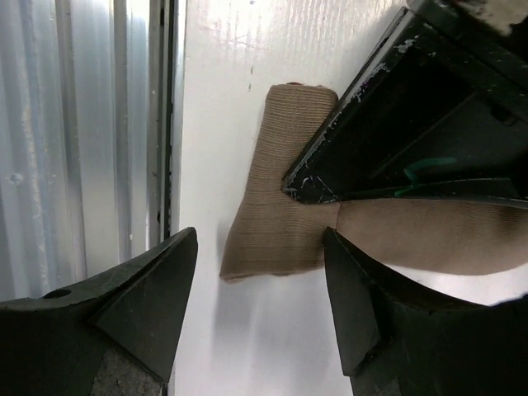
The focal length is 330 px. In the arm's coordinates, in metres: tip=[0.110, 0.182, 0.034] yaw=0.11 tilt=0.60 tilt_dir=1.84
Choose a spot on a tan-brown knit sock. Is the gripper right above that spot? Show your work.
Tan-brown knit sock: at (275, 233)
Spot straight below the gripper: (262, 227)
Error right in the image ≈ 0.007 m
Error up in the image ≈ -0.003 m
Image right, in the arm's axes = (cos(yaw), sin(yaw)) = (cos(0.11), sin(0.11)) = (0.994, 0.110)
Image up, in the arm's axes = (-sin(yaw), cos(yaw)) = (-0.110, 0.994)
Move = error right × image right + error up × image up = 0.007 × (0.994, 0.110) + (-0.003) × (-0.110, 0.994) = (0.007, -0.002) m
Target = tip + move = (0.110, 0.182) + (0.007, -0.002) = (0.117, 0.180) m
Length of the move = √(0.007² + (-0.002)²) = 0.007 m
Lined up (within 0.02 m)? 0.007 < 0.02, so yes
